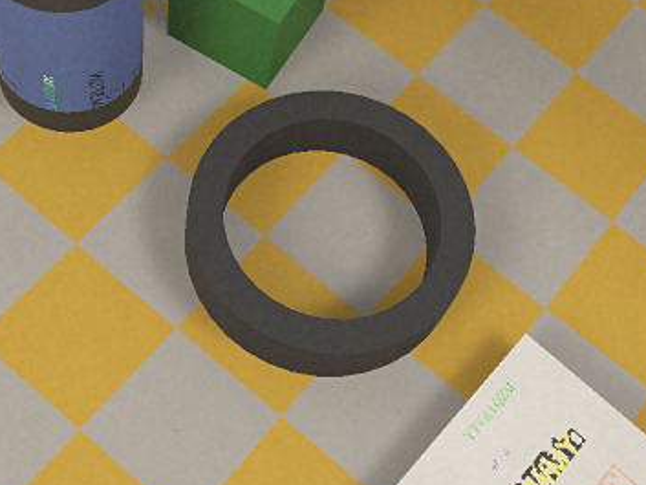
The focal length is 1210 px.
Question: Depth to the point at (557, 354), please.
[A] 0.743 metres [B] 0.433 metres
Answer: [B]

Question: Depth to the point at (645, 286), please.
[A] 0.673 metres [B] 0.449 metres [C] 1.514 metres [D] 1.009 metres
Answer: [B]

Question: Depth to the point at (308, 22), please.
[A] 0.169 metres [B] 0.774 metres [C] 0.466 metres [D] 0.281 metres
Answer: [C]

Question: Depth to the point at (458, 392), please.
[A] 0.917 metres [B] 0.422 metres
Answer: [B]

